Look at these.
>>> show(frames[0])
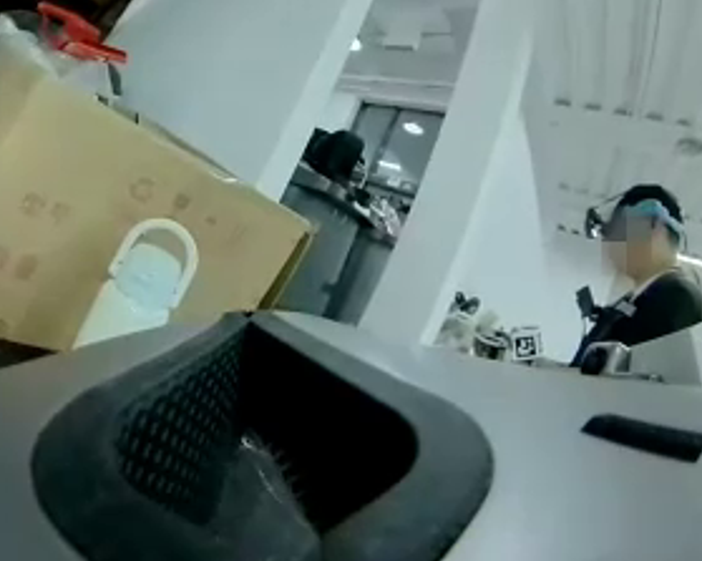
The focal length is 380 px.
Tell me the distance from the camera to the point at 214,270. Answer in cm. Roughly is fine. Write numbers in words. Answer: fifty-eight centimetres
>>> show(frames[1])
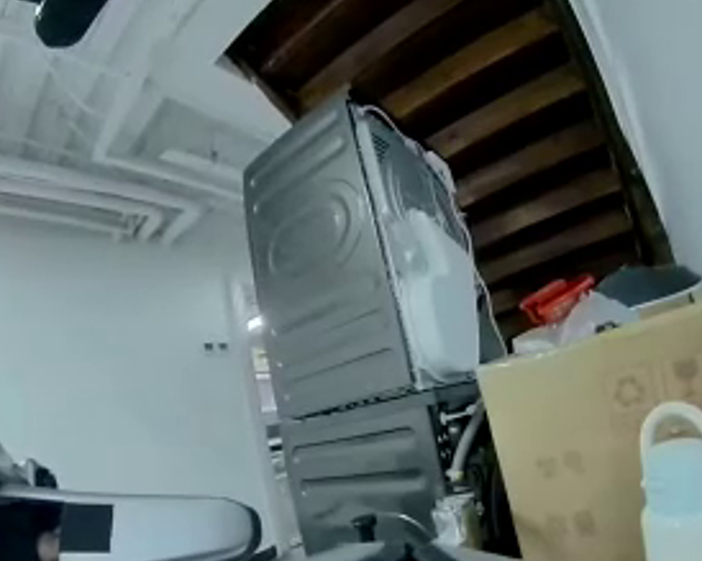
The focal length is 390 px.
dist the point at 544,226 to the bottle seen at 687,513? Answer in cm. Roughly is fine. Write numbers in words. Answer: two hundred six centimetres
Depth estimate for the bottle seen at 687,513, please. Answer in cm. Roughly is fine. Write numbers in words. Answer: twenty-one centimetres
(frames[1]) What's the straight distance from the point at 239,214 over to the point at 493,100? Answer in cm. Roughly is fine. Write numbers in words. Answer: two hundred twenty-nine centimetres
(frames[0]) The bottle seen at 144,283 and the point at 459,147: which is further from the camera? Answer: the point at 459,147
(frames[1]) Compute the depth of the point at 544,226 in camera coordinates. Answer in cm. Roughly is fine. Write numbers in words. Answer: two hundred four centimetres
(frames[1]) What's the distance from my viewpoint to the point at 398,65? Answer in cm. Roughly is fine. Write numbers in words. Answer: one hundred seventy-four centimetres
